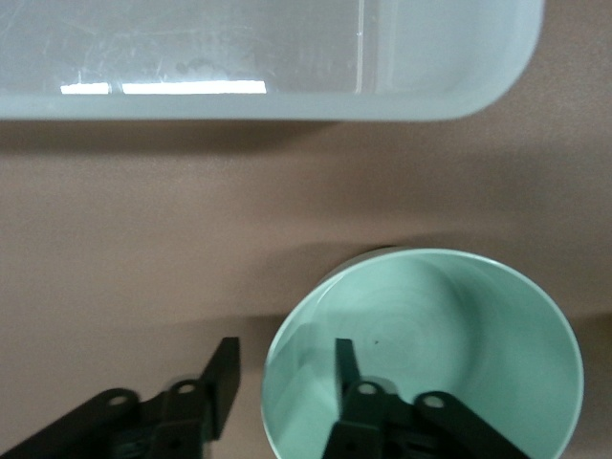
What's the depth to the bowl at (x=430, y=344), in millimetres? 182mm
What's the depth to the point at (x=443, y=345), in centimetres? 18.3cm
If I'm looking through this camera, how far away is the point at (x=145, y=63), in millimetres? 151mm
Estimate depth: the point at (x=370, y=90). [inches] 6.0in
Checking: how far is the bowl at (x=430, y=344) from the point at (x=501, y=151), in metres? 0.096m
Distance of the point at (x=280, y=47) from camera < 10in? yes
